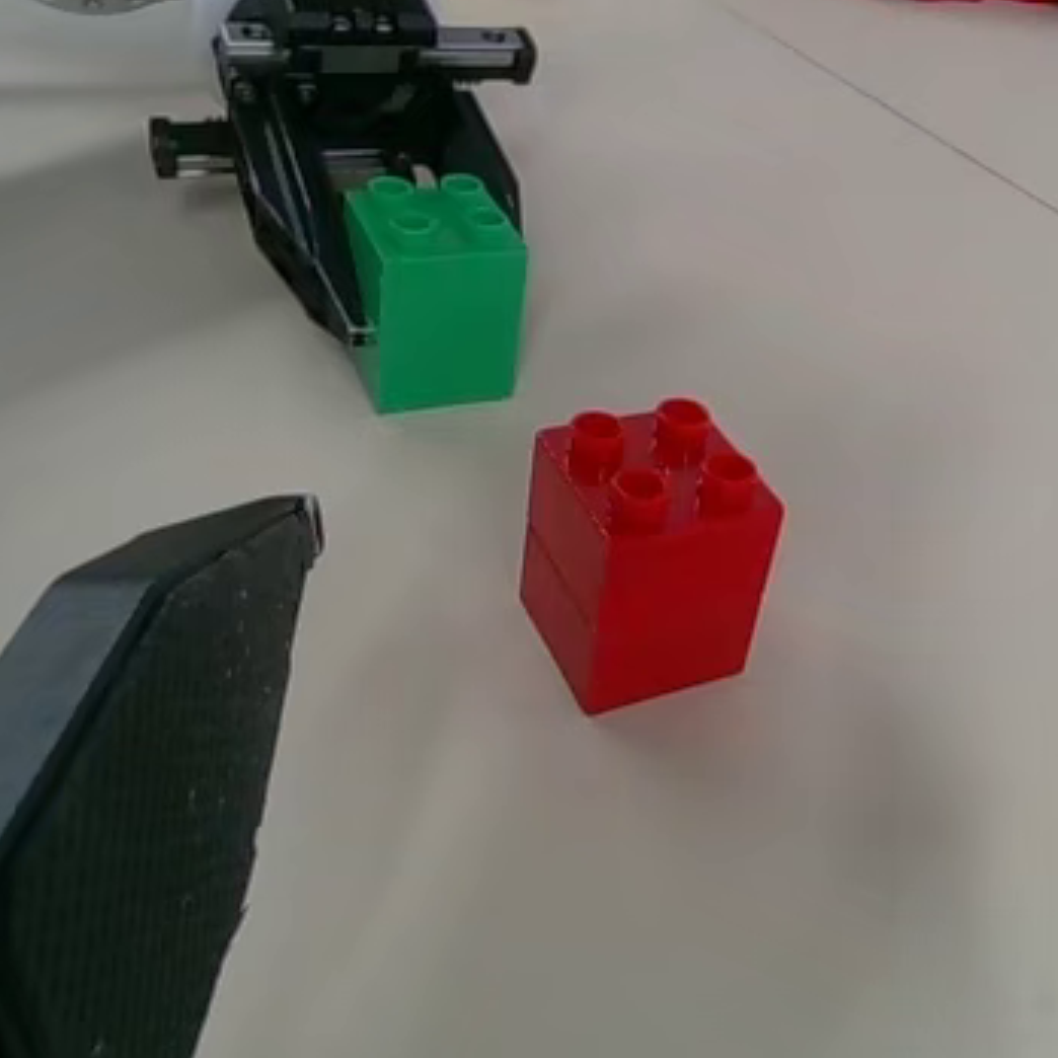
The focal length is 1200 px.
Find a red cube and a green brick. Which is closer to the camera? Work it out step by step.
Red cube: pixel (652, 521), depth ≈ 18.4 cm
Green brick: pixel (436, 253), depth ≈ 24.7 cm
Depths: 18.4 < 24.7
Closer: red cube
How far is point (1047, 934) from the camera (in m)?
0.174
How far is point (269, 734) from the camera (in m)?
0.093
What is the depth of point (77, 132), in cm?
34.4
